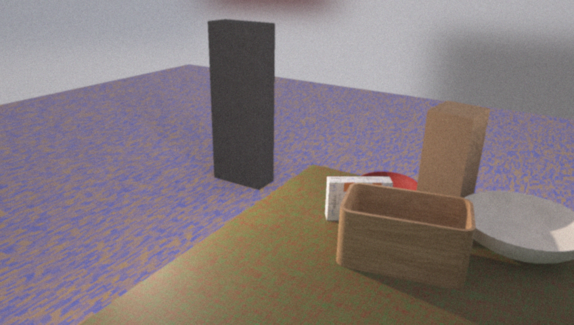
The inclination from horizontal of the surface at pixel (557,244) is 27 degrees.
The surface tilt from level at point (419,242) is 90 degrees.
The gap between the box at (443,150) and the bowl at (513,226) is 7 mm.
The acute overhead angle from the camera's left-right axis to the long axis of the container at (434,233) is 18 degrees.
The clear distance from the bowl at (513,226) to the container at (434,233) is 6 mm.
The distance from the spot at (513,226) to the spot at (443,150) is 203 mm.
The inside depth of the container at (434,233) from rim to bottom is 99 mm.
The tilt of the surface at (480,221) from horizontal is 31 degrees.
